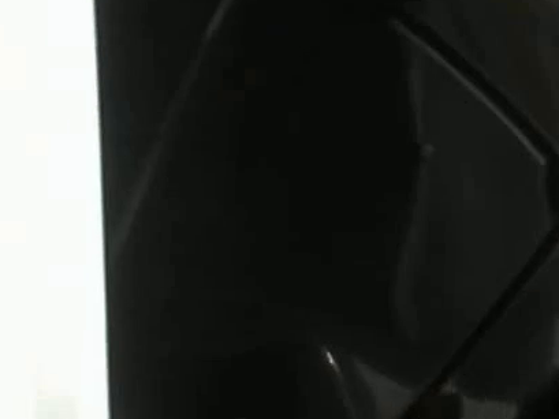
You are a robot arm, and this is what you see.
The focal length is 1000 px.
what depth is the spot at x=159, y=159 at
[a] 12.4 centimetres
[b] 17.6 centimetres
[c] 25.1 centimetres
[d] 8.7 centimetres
c
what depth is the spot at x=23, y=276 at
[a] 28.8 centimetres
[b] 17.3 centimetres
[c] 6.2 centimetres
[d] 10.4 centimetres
b
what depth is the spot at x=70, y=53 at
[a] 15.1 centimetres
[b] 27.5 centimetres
a
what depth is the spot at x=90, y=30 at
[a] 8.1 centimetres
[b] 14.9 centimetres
b
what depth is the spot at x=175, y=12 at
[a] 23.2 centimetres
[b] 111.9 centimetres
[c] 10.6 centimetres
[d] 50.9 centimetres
a
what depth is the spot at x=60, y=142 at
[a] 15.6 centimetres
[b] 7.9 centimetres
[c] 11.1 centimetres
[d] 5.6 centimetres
a
